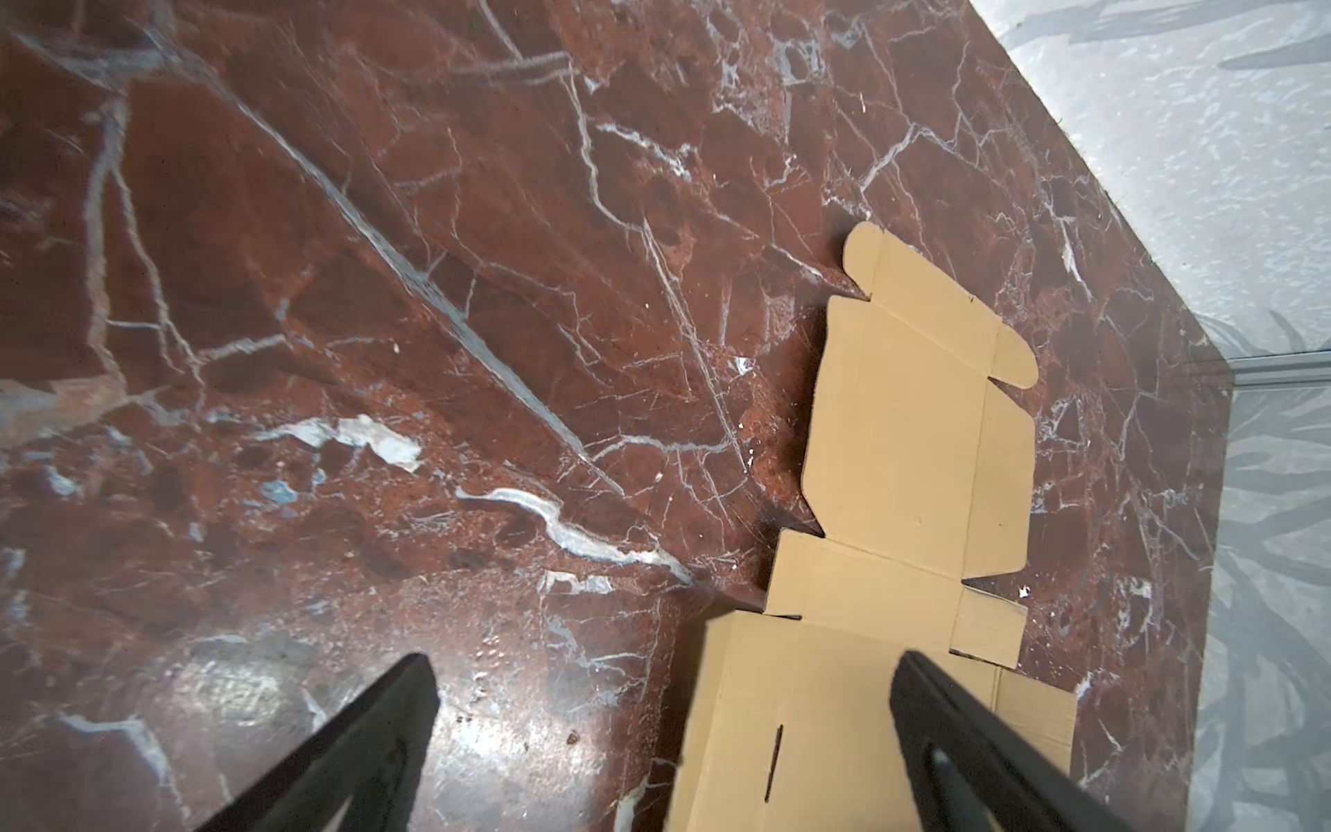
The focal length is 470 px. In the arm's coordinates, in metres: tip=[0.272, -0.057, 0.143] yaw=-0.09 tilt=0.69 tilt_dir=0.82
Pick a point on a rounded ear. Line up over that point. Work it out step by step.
Rounded ear: pixel (866, 235)
Going straight down, the gripper lands at: (524, 551)
Error right in the picture ≈ 0.220 m
Error up in the picture ≈ 0.177 m
Picture right, in the arm's axes = (cos(yaw), sin(yaw)) = (cos(-0.09), sin(-0.09)) = (0.996, -0.090)
Picture up, in the arm's axes = (-sin(yaw), cos(yaw)) = (0.090, 0.996)
Move = error right × picture right + error up × picture up = 0.220 × (0.996, -0.090) + 0.177 × (0.090, 0.996) = (0.235, 0.156) m
Goal = tip + move = (0.272, -0.057) + (0.235, 0.156) = (0.507, 0.099) m
Length of the move = √(0.235² + 0.156²) = 0.282 m
Lined up to begin with (within 0.02 m)? 0.282 ≥ 0.02, so no
